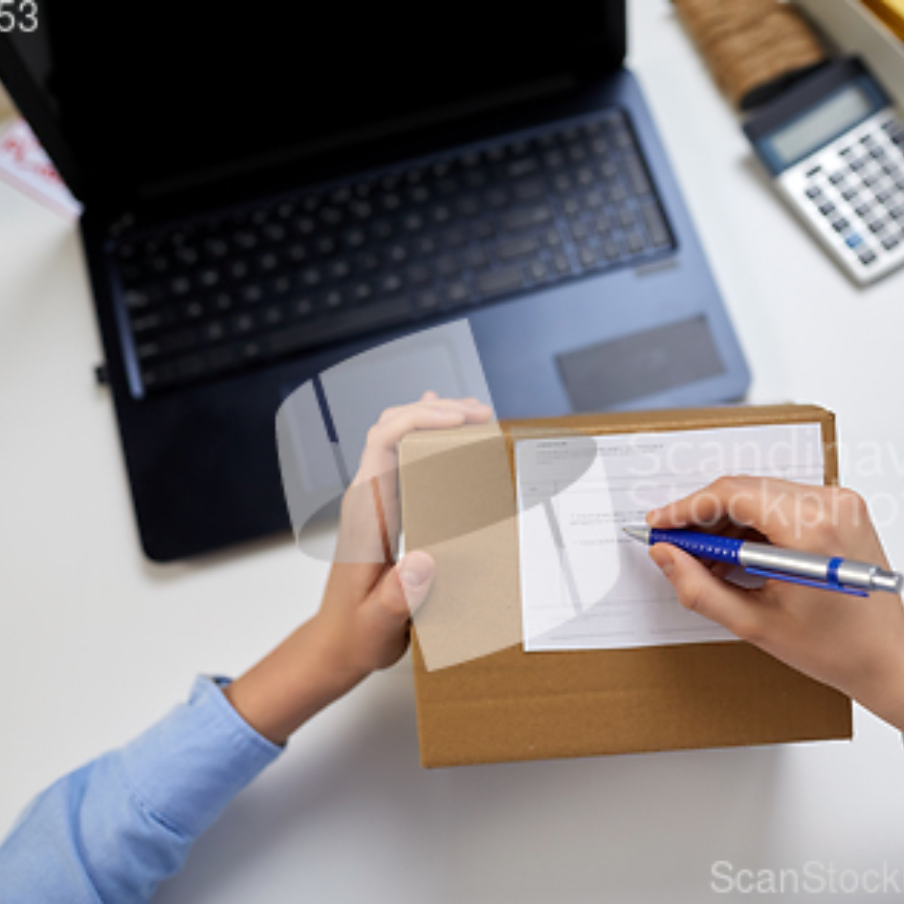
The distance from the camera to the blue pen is 22.5 inches.
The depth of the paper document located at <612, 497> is 24.3 inches.
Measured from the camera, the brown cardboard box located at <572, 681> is 24.2 inches away.
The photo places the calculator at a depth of 34.3 inches.
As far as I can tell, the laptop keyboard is 32.6 inches from the camera.
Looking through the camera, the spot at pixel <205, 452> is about 31.5 inches away.
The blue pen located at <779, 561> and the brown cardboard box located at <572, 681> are 4.9 inches apart.
